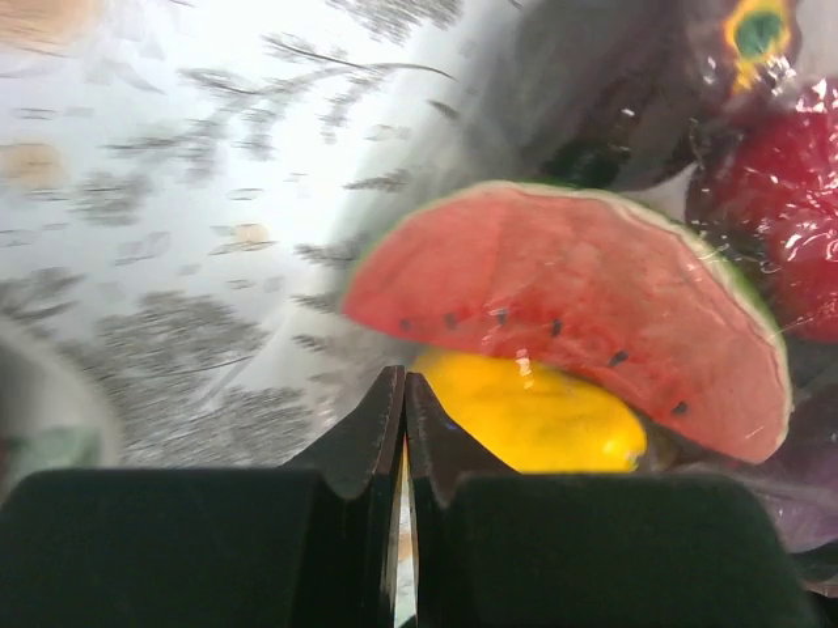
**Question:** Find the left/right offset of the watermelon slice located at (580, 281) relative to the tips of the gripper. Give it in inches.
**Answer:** Right: 2.1in.

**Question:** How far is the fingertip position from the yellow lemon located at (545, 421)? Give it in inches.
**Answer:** 2.1in.

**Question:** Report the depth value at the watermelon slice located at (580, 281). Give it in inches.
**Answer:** 6.2in.

